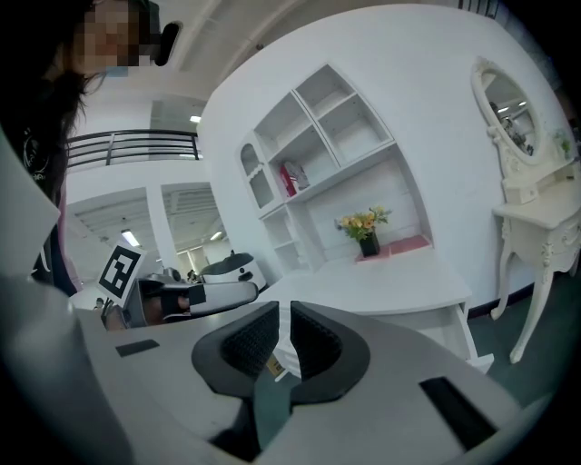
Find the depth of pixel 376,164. Approx. 0.711 metres.
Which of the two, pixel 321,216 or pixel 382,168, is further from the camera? Pixel 321,216.
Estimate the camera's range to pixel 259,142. Approx. 0.898 metres.
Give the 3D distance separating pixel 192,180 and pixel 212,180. Approx. 0.308 metres.
